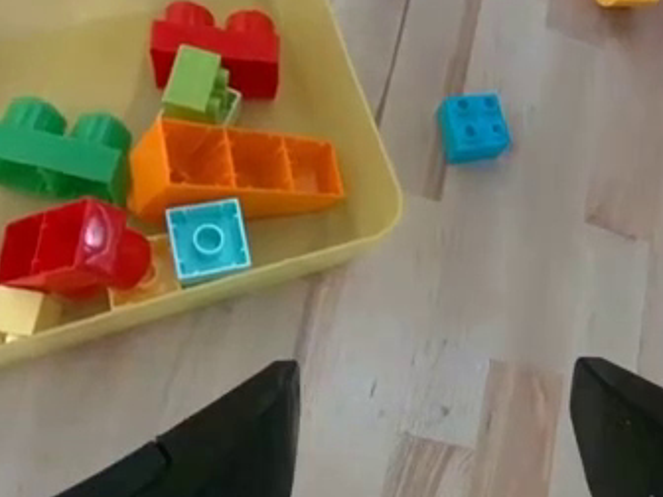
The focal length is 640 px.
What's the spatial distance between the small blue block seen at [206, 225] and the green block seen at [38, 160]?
Approx. 8.4 cm.

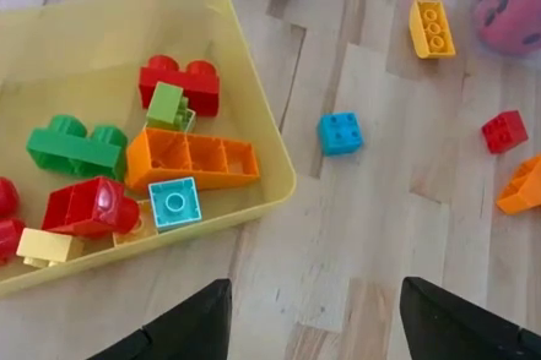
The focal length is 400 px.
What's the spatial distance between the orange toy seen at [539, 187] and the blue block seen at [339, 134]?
Approx. 19.9 cm.

